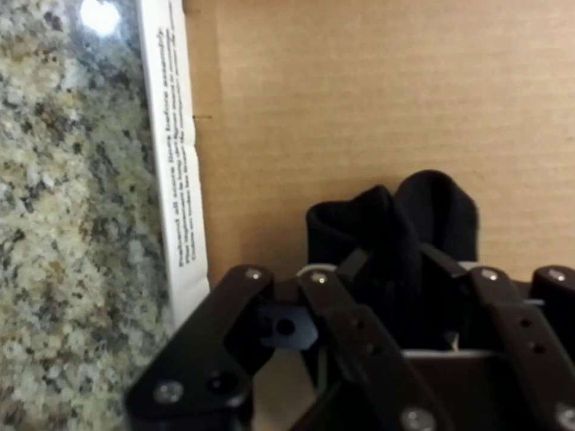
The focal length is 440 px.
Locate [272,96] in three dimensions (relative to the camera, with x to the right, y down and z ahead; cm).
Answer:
(-0.6, -5.2, 19.3)

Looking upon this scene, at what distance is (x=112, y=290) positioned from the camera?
8.25 inches

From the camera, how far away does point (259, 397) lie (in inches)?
4.12

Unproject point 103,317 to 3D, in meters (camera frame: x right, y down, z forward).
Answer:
(-0.086, 0.048, 0.211)

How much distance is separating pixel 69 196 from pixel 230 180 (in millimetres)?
74

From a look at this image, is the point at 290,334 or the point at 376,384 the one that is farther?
the point at 290,334

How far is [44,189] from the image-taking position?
0.675ft

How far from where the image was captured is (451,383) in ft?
0.287

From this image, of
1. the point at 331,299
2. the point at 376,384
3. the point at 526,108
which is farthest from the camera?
the point at 526,108

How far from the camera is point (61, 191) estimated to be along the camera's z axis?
0.205 m

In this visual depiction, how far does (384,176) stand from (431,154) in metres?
0.023

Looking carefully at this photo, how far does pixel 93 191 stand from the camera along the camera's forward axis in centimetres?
20.5

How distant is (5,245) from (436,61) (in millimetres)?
211

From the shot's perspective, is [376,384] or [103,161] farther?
[103,161]

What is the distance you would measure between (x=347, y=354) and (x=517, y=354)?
0.034m

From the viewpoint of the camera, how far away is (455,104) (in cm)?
18.8

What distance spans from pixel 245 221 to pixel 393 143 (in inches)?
2.93

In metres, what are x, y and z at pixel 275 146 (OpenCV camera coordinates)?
(-0.005, -0.031, 0.195)

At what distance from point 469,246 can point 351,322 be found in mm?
93

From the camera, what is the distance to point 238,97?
194 mm

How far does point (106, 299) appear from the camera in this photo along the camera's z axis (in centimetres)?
21.0

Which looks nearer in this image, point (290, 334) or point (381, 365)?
point (381, 365)

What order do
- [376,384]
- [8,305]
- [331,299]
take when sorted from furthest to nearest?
[8,305]
[331,299]
[376,384]
